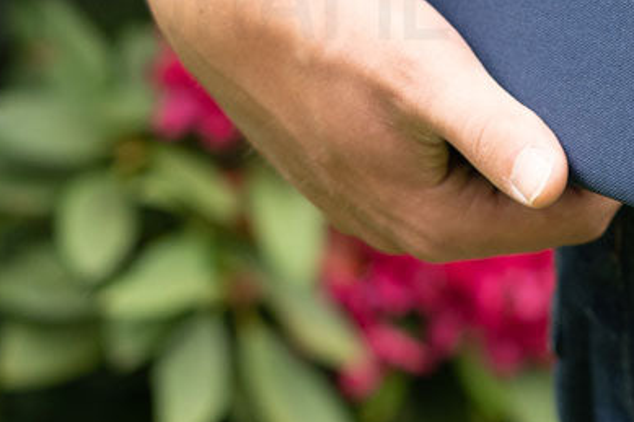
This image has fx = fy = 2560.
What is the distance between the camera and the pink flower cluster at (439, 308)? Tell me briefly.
The depth is 1.46 m.
